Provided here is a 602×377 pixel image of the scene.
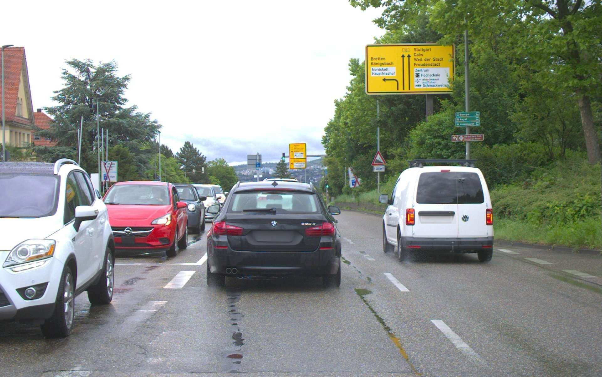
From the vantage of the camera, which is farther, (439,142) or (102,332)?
(439,142)

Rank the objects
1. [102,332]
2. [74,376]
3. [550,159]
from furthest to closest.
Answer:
[550,159] > [102,332] > [74,376]

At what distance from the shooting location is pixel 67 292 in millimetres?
9782

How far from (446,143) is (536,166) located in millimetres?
6325

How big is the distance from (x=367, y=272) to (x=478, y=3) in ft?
42.7

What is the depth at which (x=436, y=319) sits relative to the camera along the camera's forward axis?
1156cm

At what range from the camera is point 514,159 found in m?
33.7

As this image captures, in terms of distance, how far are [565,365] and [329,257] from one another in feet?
16.4

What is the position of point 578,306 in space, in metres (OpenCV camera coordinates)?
(3.36, 1.44, 12.89)

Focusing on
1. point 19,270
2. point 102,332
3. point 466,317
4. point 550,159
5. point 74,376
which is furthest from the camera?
point 550,159

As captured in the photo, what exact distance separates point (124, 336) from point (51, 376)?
4.09 feet

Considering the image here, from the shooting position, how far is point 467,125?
38191 millimetres

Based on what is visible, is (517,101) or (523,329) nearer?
(523,329)

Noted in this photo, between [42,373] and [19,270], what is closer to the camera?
[42,373]

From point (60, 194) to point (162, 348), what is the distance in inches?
114

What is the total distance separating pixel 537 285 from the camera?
15.6 m

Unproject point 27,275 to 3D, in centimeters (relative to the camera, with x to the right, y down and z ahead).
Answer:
(-240, 79, 952)

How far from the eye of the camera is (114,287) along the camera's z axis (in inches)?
496

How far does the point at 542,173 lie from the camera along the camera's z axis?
1239 inches

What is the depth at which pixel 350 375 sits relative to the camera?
833 cm

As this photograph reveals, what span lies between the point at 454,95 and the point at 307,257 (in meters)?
33.0

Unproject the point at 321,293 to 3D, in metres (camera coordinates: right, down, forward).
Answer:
(0.29, 1.42, 14.15)

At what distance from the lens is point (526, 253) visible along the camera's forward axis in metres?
22.7
